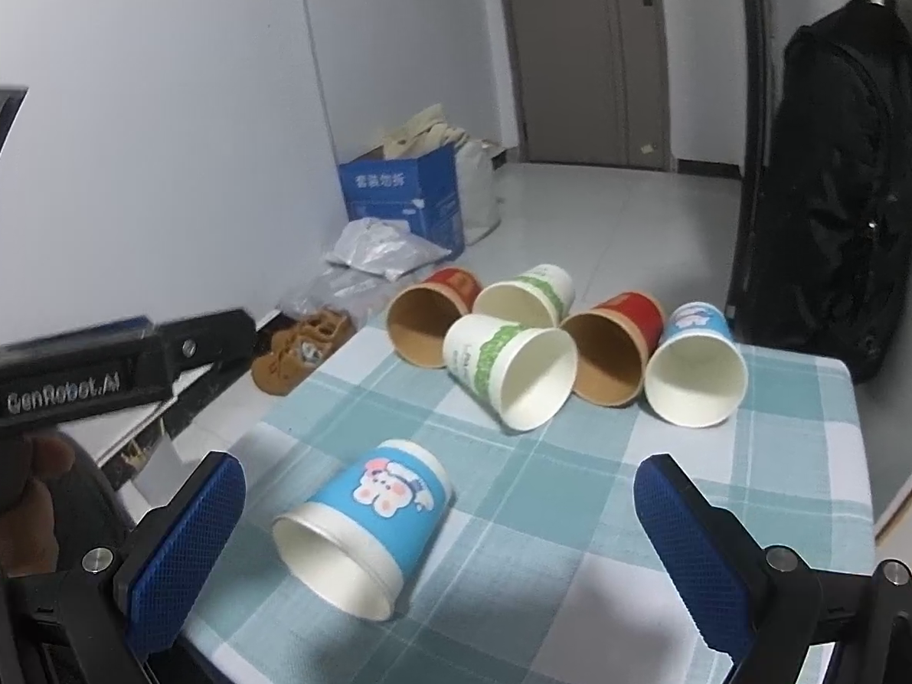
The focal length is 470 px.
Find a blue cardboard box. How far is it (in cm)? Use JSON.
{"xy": [414, 190], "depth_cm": 129.2}
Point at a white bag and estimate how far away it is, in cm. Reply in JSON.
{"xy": [474, 166], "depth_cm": 149.3}
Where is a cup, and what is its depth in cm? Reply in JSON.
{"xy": [359, 539], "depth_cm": 18.3}
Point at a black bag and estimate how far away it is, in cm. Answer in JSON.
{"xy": [835, 217], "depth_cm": 31.4}
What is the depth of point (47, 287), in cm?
67.5
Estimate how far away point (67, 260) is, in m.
0.708
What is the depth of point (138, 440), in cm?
85.8
